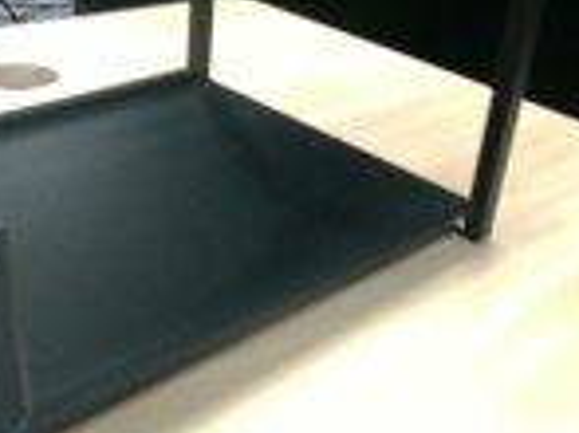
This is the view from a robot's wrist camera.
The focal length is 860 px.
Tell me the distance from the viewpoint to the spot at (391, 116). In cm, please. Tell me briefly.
The range from the camera to the spot at (391, 116) is 50.3 cm.

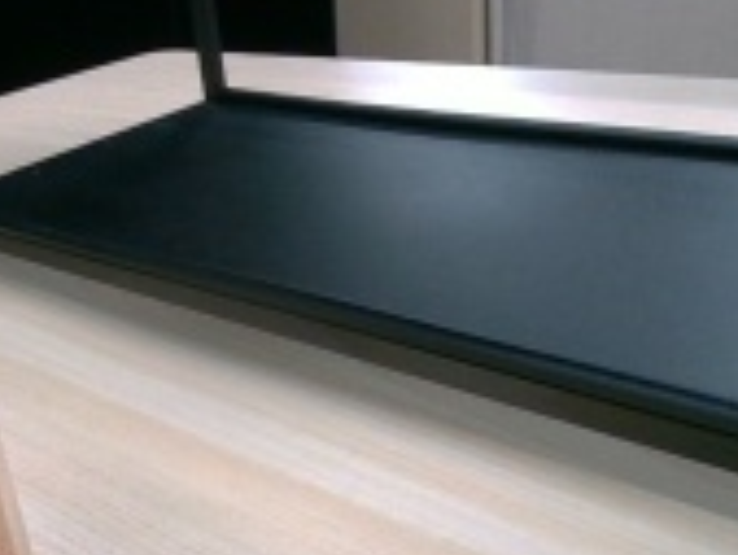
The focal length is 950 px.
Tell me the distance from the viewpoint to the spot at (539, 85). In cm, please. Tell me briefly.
The range from the camera to the spot at (539, 85) is 58.1 cm.

